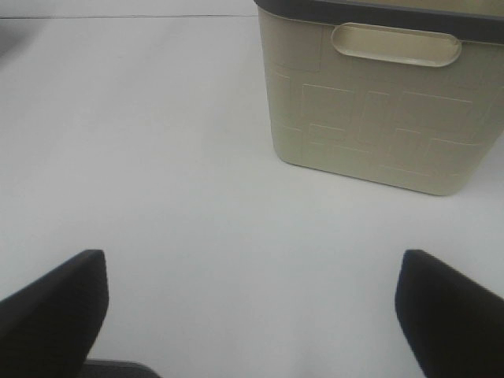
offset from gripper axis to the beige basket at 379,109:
Right: 0.12 metres and up: 0.00 metres.
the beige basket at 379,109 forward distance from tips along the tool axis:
0.25 metres.
